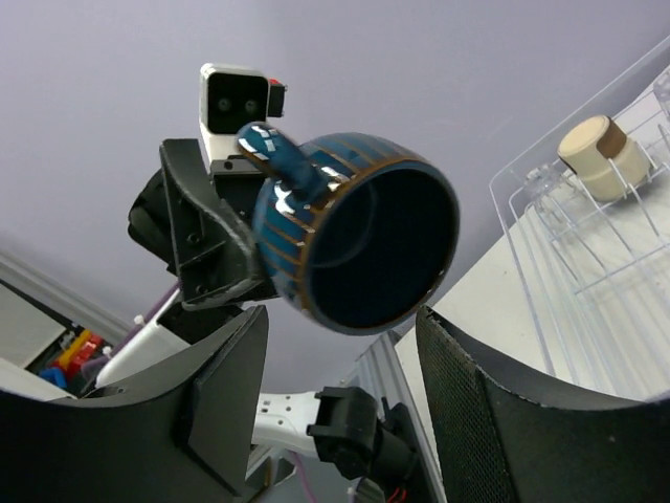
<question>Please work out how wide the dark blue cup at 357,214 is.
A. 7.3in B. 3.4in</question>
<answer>B</answer>
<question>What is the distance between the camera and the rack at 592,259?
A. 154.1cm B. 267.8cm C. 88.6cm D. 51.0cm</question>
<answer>D</answer>
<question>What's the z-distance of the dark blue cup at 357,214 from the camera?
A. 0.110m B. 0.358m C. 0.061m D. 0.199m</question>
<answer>D</answer>
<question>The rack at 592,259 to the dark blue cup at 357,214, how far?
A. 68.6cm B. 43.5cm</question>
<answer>B</answer>
